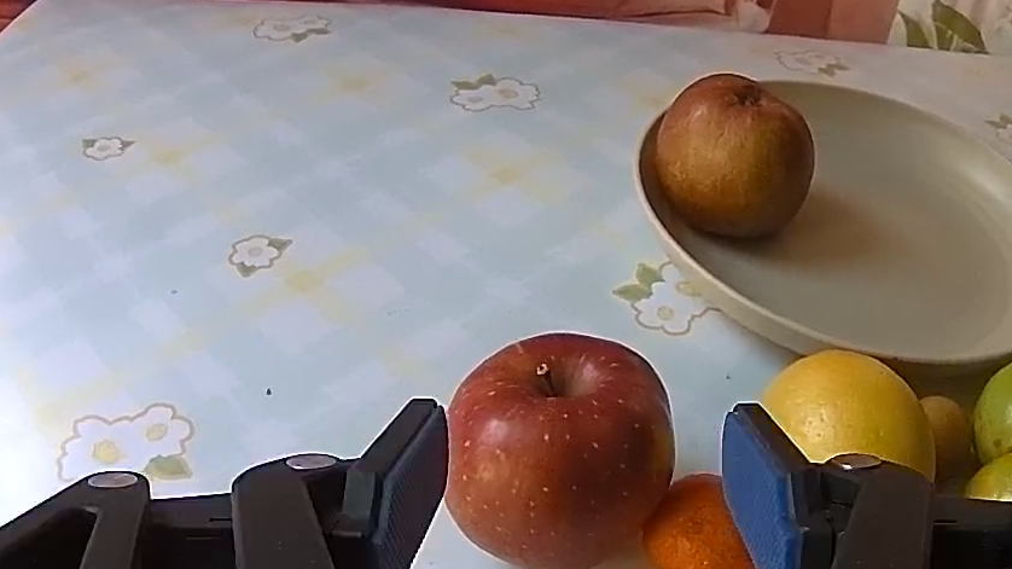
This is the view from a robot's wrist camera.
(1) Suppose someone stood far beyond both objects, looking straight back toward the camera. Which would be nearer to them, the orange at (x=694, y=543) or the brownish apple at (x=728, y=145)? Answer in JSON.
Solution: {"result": "the brownish apple"}
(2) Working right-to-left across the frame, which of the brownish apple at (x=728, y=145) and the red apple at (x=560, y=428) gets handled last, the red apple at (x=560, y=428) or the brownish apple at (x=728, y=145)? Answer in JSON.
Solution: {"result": "the red apple"}
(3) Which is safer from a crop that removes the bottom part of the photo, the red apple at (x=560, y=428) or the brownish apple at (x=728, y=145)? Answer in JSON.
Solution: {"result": "the brownish apple"}
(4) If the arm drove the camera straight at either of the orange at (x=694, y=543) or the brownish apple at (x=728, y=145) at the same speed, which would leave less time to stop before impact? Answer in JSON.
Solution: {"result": "the orange"}
